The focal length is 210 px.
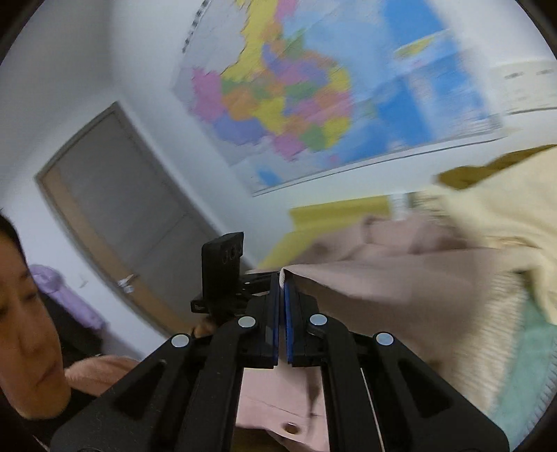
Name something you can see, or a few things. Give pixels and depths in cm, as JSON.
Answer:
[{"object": "many-coloured wall map", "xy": [299, 104], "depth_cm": 45.1}]

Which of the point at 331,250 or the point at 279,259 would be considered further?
the point at 279,259

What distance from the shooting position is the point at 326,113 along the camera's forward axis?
0.427 meters

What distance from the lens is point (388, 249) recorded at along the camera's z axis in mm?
391

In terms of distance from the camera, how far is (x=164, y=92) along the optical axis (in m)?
0.741

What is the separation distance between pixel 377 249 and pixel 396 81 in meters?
0.329

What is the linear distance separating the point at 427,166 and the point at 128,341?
194.1 centimetres

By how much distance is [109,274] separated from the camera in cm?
114.5

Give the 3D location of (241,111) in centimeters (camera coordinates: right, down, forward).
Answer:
(-11.8, -36.4, 58.8)

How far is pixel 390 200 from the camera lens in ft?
1.560

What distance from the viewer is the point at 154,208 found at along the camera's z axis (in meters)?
1.333

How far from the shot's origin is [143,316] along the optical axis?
1251 mm

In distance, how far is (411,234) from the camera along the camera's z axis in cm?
35.3

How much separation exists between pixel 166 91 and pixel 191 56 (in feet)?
1.060

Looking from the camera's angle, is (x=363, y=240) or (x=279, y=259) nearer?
(x=363, y=240)

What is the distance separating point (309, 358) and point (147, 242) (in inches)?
61.04

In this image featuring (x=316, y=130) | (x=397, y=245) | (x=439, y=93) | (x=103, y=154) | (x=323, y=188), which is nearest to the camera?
(x=439, y=93)

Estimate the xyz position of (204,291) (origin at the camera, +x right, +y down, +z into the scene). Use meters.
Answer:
(-0.096, 0.079, 0.257)
